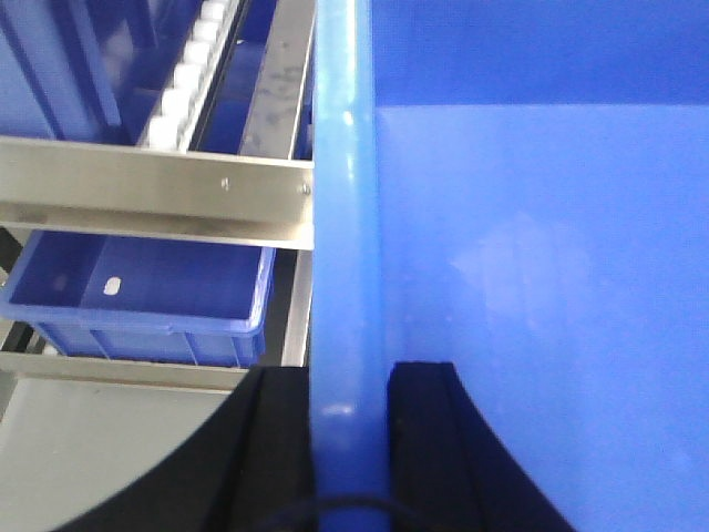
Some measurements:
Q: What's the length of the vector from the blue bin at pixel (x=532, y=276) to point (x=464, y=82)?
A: 11.0 centimetres
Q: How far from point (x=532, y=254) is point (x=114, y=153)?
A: 28.4 centimetres
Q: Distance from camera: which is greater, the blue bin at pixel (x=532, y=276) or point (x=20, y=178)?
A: point (x=20, y=178)
